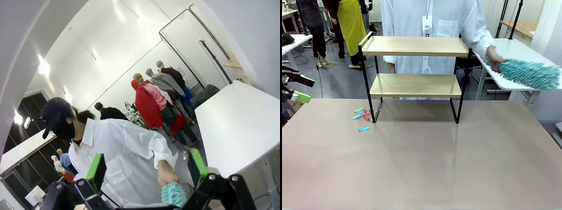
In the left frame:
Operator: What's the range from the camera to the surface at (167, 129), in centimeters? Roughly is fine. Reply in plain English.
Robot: The camera is separated from the surface at (167, 129) by 314 cm.
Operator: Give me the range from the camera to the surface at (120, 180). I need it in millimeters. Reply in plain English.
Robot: From where the picture was taken, the surface at (120, 180) is about 764 mm away.
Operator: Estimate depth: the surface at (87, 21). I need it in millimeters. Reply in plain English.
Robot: Relative to the camera, the surface at (87, 21) sits at a depth of 4412 mm.
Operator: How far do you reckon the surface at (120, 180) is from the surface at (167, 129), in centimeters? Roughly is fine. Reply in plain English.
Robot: The direct distance between the surface at (120, 180) and the surface at (167, 129) works out to 247 cm.
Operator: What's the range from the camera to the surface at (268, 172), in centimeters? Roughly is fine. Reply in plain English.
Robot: In camera coordinates, the surface at (268, 172) has a depth of 61 cm.
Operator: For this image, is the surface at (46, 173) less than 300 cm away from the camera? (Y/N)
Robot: N
